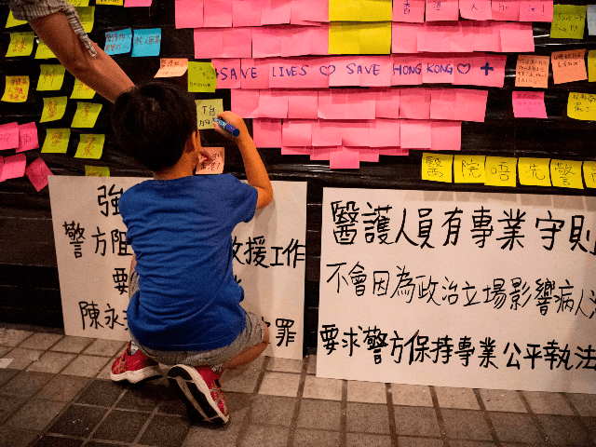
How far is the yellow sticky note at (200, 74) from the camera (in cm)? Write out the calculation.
Edge pixels: (202, 62), (202, 92)
True size ~ 16.9 cm
Apparent size = 92 - 62 = 30 px
Focal length ~ 390 px
Depth = focal length * true size / apparent size = 390 * 16.9 / 30 = 219.7 cm
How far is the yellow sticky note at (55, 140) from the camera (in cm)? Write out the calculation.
Edge pixels: (41, 152), (70, 129)
True size ~ 23.2 cm
Apparent size = sqrt((70 - 41)**2 + (152 - 129)**2) = 37 px
Depth = focal length * true size / apparent size = 390 * 23.2 / 37 = 244.5 cm
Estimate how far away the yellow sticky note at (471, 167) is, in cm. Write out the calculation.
Edge pixels: (453, 169), (484, 169)
True size ~ 16.7 cm
Apparent size = 484 - 453 = 31 px
Depth = focal length * true size / apparent size = 390 * 16.7 / 31 = 210.1 cm
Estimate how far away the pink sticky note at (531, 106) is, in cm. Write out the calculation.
Edge pixels: (512, 104), (544, 104)
True size ~ 16.7 cm
Apparent size = 544 - 512 = 32 px
Depth = focal length * true size / apparent size = 390 * 16.7 / 32 = 203.5 cm
